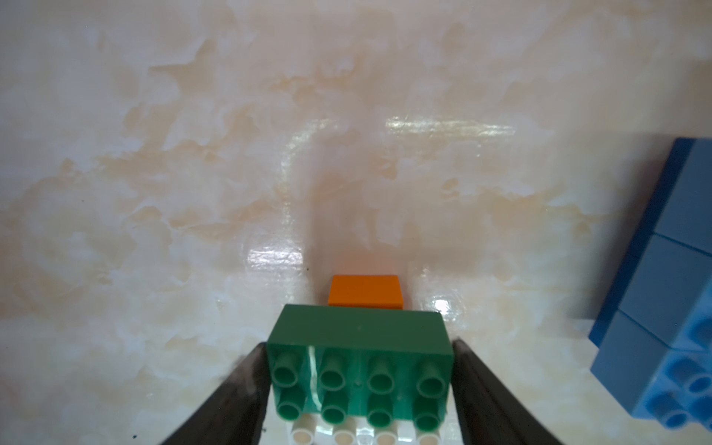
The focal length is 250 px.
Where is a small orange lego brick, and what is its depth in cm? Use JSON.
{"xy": [357, 291], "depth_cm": 11.2}
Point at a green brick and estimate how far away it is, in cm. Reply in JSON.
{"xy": [376, 368], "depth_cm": 8.0}
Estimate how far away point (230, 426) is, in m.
0.070
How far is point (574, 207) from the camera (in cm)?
11.1
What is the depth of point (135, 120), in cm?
10.3
